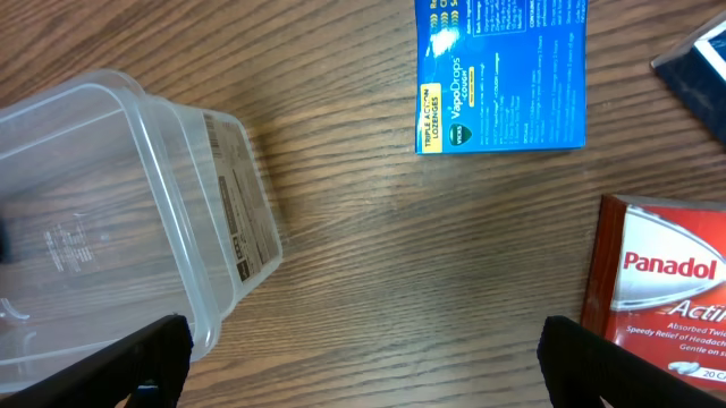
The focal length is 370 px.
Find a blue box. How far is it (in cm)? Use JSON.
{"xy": [500, 101], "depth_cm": 17.8}
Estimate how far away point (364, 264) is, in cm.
24.2
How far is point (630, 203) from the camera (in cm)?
17.8
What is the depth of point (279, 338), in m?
0.268
